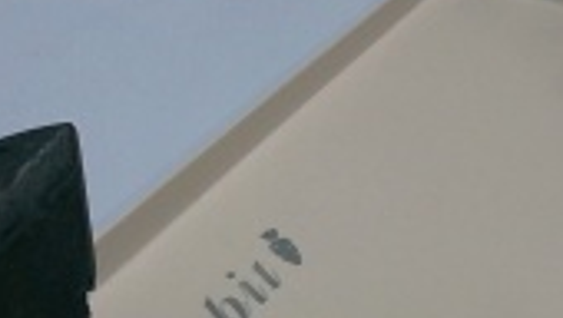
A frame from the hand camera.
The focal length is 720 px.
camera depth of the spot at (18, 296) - 3.1 in
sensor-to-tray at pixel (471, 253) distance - 9.7 in
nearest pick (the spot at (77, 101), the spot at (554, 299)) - the spot at (554, 299)
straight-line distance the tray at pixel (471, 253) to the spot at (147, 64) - 7.7 in
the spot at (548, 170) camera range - 11.2 in
